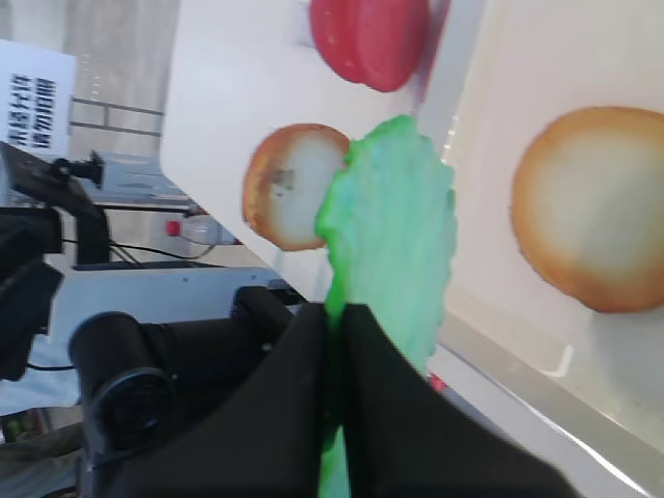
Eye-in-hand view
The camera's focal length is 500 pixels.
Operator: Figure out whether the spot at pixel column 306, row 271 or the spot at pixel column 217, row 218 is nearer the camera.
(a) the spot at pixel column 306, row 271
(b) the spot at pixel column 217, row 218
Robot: a
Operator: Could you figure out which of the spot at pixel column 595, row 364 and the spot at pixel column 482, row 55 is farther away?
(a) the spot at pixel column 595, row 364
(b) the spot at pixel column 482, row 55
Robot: b
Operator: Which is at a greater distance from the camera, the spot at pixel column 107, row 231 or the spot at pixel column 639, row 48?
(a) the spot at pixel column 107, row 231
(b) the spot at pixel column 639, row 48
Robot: a
